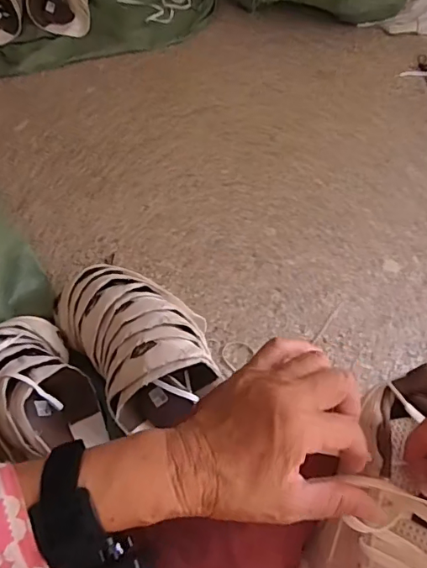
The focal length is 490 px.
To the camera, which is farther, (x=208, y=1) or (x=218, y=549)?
(x=208, y=1)

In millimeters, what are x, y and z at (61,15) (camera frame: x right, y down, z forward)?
(-460, -814, 1453)

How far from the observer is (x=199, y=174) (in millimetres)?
1147

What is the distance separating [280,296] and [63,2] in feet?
3.78

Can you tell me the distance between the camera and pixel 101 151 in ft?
3.88

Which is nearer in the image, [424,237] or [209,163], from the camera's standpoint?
[424,237]

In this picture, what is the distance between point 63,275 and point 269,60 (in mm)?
865

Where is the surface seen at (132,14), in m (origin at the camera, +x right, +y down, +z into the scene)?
(-0.255, -0.846, 1.518)

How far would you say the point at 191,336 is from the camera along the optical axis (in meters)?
0.74

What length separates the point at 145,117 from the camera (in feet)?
4.12

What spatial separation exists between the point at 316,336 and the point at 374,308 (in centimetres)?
12.5

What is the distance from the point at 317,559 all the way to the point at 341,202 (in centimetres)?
85.5

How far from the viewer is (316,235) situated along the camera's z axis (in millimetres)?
1034

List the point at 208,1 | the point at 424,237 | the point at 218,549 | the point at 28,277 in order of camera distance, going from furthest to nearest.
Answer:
the point at 208,1, the point at 424,237, the point at 28,277, the point at 218,549

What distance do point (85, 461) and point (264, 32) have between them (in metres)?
1.46

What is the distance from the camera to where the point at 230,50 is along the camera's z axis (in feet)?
4.56

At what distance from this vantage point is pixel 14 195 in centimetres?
109.4

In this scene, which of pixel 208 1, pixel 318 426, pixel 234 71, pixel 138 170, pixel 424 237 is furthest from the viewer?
pixel 208 1

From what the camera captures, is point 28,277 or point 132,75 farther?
point 132,75

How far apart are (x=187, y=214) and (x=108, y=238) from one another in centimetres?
18.1

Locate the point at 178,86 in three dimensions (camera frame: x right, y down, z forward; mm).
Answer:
(-95, -531, 1310)

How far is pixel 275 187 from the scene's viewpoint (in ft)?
3.69

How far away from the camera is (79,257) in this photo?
3.286ft
